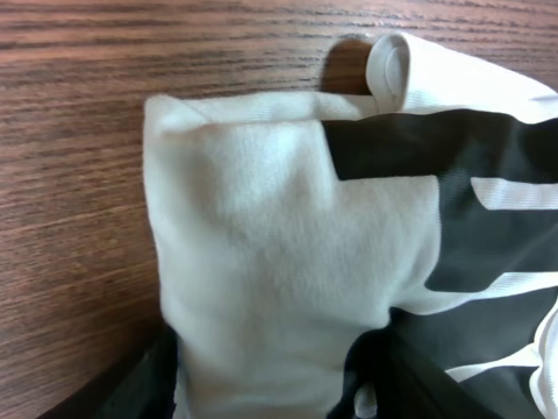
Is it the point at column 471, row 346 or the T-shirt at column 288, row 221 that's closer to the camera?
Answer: The closer one is the T-shirt at column 288, row 221.
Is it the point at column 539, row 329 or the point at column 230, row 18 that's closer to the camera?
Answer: The closer one is the point at column 230, row 18.
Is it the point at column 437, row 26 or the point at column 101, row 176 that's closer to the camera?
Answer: The closer one is the point at column 101, row 176.
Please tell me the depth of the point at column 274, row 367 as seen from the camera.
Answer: It's 80mm away.
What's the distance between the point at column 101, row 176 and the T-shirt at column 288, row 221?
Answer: I get 44mm.
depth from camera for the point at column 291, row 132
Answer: I'd estimate 72mm.
